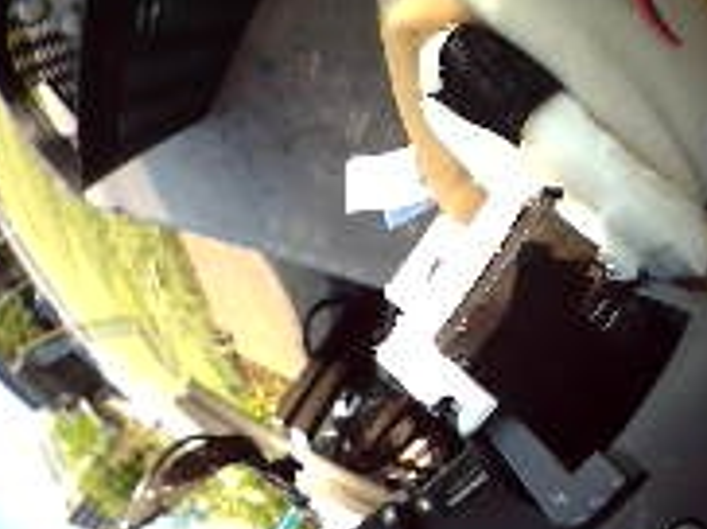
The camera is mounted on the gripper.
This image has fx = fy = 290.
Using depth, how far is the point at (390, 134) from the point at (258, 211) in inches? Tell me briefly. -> approx 6.9 inches
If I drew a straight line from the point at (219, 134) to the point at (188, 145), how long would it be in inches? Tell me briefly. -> That's roughly 2.3 inches.
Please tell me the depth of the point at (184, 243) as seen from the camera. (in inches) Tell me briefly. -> Roughly 58.3 inches.
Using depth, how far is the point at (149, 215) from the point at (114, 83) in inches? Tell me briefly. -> Roughly 14.4 inches.
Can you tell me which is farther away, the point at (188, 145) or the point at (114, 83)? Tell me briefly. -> The point at (188, 145) is more distant.
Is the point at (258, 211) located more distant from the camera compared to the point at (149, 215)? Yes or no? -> No.
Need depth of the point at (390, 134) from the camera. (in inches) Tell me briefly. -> 8.4 inches.
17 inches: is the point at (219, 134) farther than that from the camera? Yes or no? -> No.
